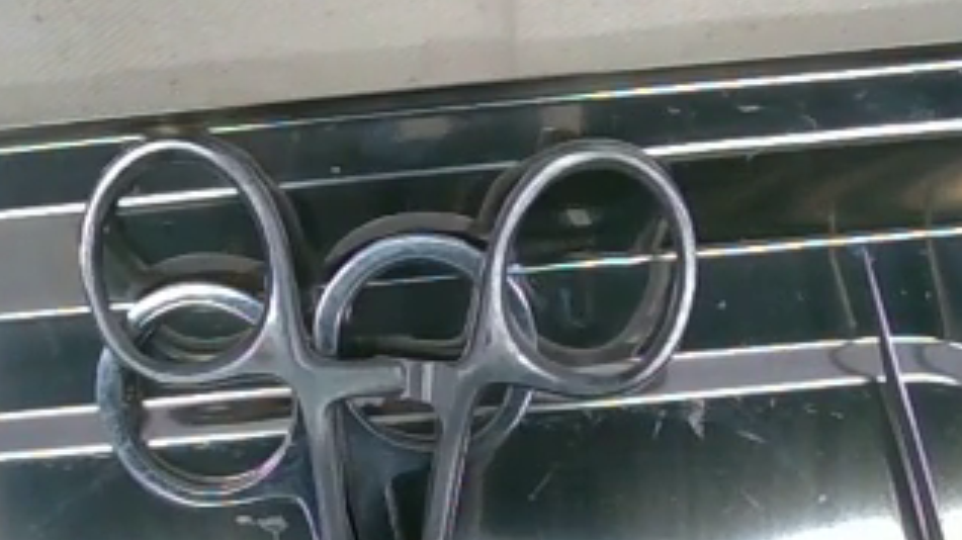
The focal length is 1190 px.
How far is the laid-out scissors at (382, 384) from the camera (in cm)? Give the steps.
True size ≈ 6.5 cm
Edges: (97, 382), (637, 386)
Apparent size = √((637 - 97)² + (386 - 382)²) = 540 px
Depth = focal length · true size / apparent size = 1190 · 6.5 / 540 = 14.3 cm
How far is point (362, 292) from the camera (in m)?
0.143
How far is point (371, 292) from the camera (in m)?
0.143
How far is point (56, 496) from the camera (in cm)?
14.8
